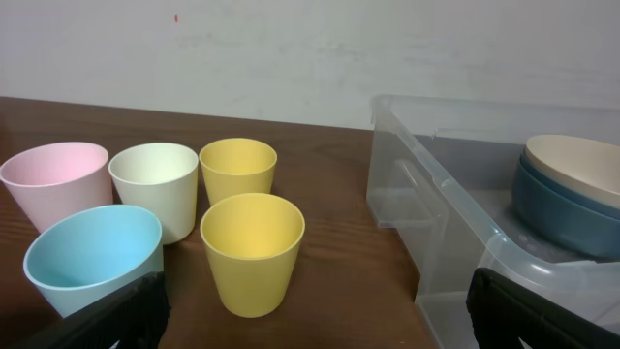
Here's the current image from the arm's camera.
From which side of the photo should a sideways-moving cover start so that the pale white cup at (153,169) stays visible longer than the yellow cup at (253,224), right or left?
=> right
If someone blew on the blue bowl at (584,231) from the side facing away from the middle of the photo, which way would it drift in the image, left or right?
=> left
